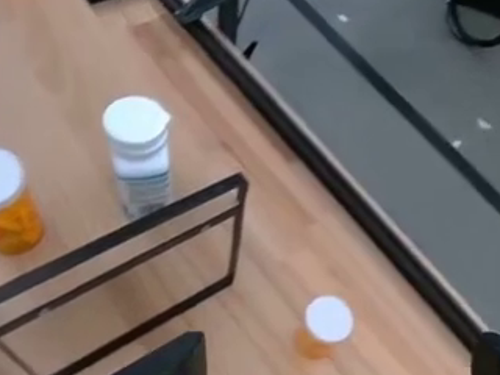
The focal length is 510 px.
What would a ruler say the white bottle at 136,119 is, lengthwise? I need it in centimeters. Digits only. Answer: 8.2
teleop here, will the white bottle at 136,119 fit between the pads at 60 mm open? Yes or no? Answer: Yes
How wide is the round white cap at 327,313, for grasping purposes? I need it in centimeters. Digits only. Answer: 4.5
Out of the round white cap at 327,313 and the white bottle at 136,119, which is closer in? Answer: white bottle
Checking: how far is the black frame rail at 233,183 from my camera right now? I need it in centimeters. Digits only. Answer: 37.6
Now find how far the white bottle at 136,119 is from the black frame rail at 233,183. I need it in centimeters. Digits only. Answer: 8.4
